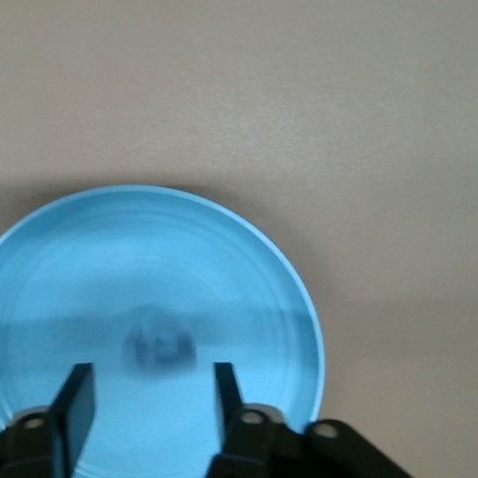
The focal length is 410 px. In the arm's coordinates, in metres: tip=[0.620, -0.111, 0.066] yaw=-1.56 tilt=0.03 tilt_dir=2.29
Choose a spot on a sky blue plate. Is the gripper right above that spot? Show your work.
Sky blue plate: pixel (148, 283)
Spot straight below the gripper: (161, 326)
Gap right in the picture ≈ -0.007 m
Gap up in the picture ≈ 0.023 m
Picture right, in the arm's axes = (cos(yaw), sin(yaw)) = (cos(-1.56), sin(-1.56)) = (0.011, -1.000)
Picture up, in the arm's axes = (-sin(yaw), cos(yaw)) = (1.000, 0.011)
Move = gap right × picture right + gap up × picture up = -0.007 × (0.011, -1.000) + 0.023 × (1.000, 0.011) = (0.023, 0.007) m
Target = tip + move = (0.620, -0.111) + (0.023, 0.007) = (0.643, -0.104) m
Length of the move = √(0.023² + 0.007²) = 0.024 m
Lined up (within 0.02 m)? 0.024 ≥ 0.02, so no
